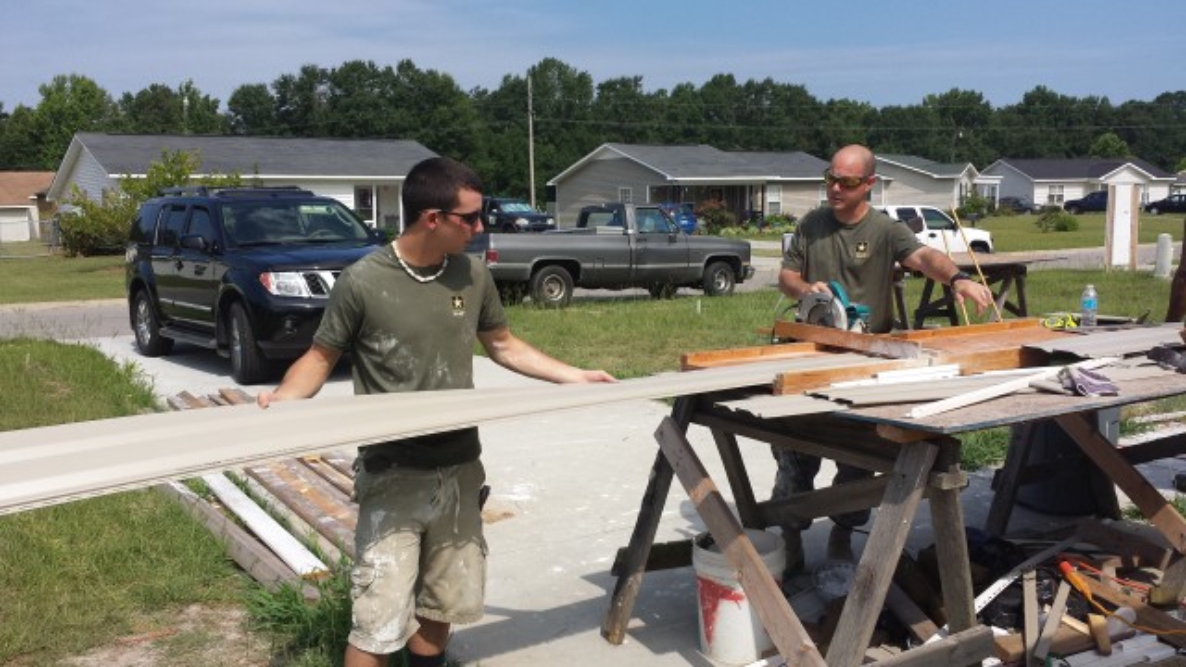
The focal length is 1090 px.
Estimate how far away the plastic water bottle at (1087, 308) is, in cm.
583.2
